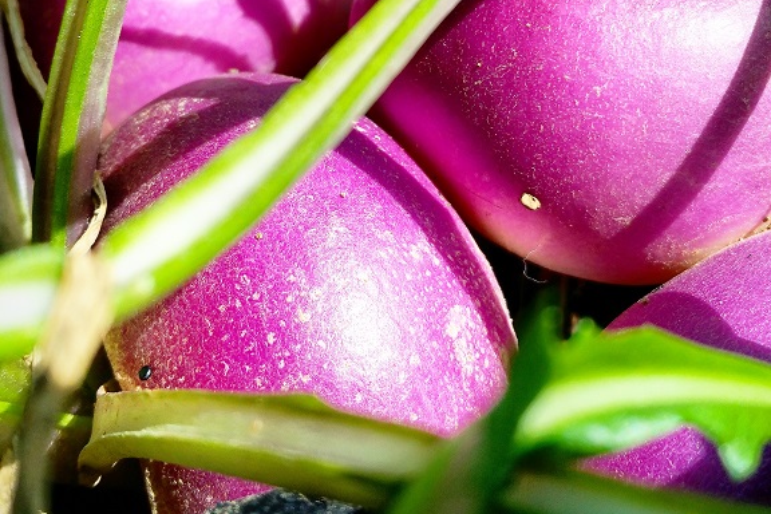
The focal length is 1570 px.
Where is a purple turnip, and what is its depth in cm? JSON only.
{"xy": [756, 325], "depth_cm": 26.3}
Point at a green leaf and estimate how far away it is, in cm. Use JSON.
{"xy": [333, 95], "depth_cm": 21.8}
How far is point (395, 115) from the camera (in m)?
0.31
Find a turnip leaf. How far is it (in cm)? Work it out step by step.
Location: (260, 441)
Edge pixels: (94, 422), (426, 459)
Size in pixels = √((426 - 94)² + (459 - 422)²) = 334 px
Actual size ≈ 4.6 cm
Distance from the camera = focal length · actual size / size in pixels = 1570 · 4.6 / 334 = 21.6 cm
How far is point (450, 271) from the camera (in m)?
0.28
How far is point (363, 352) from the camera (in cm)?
25.9
